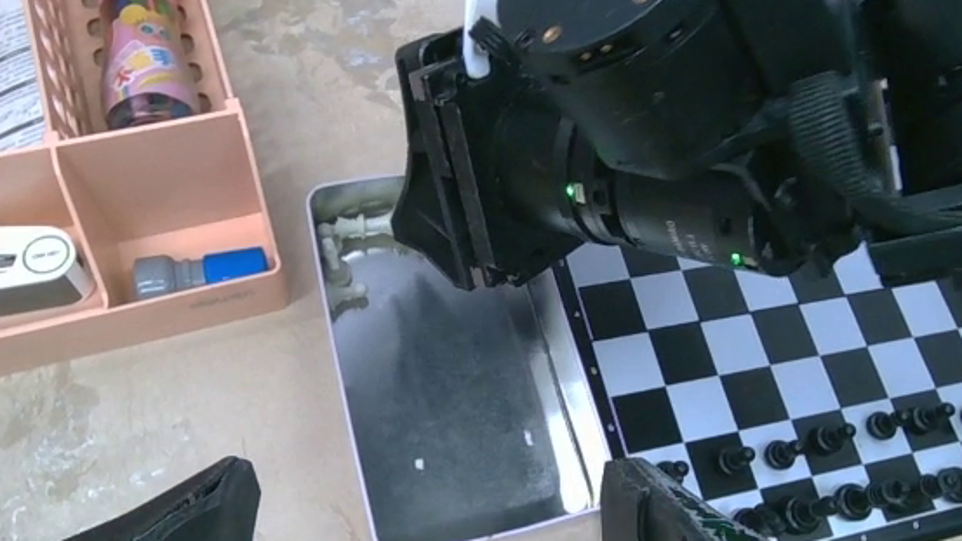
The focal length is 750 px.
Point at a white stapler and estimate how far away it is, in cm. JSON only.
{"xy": [18, 267], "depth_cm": 33.9}
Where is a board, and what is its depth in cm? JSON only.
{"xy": [734, 357], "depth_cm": 41.1}
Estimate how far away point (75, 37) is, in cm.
44.6
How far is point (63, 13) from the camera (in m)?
0.447
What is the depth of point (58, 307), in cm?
35.9
